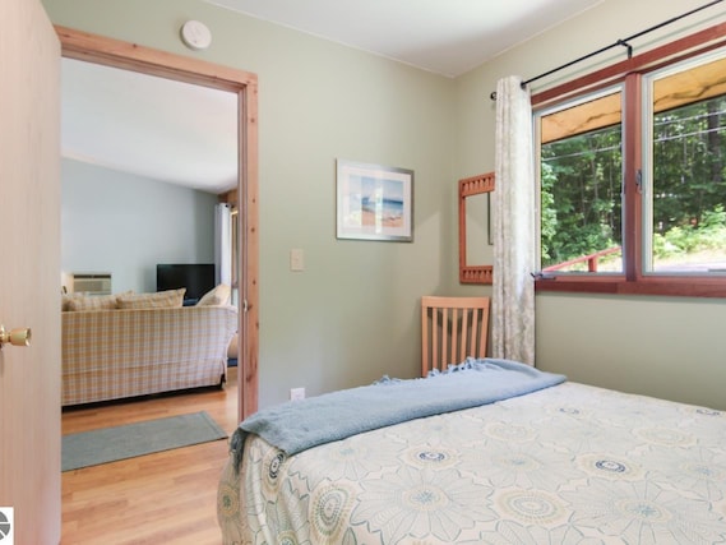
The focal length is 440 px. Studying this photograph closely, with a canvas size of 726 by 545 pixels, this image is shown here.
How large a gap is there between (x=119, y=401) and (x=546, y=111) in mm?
4003

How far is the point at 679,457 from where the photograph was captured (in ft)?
3.62

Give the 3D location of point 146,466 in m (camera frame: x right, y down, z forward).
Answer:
(-1.23, 1.11, 2.57)

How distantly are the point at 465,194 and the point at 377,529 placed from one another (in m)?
2.35

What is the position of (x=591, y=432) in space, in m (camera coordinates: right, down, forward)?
(0.68, 0.48, 1.29)

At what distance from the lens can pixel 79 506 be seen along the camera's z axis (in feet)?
7.02

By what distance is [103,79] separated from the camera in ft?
12.0

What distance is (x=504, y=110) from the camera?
2.45 m

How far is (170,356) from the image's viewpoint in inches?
158

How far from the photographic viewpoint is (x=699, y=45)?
176cm

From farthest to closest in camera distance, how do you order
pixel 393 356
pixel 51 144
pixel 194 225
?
pixel 194 225 → pixel 393 356 → pixel 51 144

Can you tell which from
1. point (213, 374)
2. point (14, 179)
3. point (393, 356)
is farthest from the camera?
point (213, 374)

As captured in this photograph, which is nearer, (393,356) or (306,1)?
(306,1)

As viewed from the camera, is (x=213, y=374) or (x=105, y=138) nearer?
(x=213, y=374)

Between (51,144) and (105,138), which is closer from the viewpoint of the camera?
(51,144)

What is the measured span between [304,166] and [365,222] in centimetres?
49

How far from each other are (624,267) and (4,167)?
91.9 inches

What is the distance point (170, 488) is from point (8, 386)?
1.38 m

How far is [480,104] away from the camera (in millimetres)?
2797

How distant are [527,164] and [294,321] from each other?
155 cm

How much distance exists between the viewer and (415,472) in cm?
103

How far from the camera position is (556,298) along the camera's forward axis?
234 centimetres

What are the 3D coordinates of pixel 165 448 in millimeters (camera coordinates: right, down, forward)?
(-1237, 1104, 2819)
